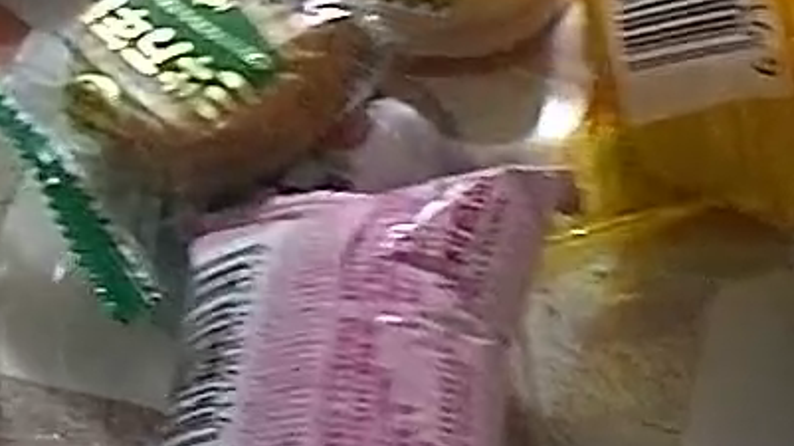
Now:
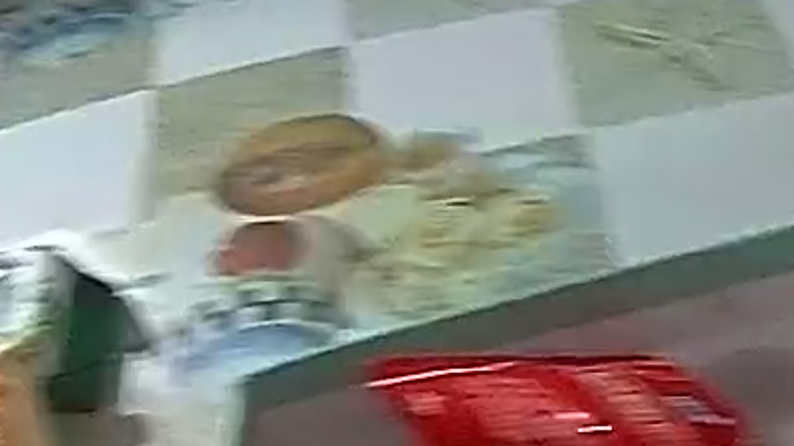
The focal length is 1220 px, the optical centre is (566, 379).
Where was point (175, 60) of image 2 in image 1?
out of view
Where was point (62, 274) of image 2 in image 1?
out of view
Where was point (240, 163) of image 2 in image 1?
out of view
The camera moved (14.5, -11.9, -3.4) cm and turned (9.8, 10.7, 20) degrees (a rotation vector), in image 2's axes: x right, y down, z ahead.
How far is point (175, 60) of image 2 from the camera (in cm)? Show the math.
In image 1: out of view, so can't triangulate
Depth by eye ~ 38.5 cm
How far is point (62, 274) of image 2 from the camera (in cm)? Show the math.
In image 1: out of view, so can't triangulate
Depth by eye ~ 30.5 cm
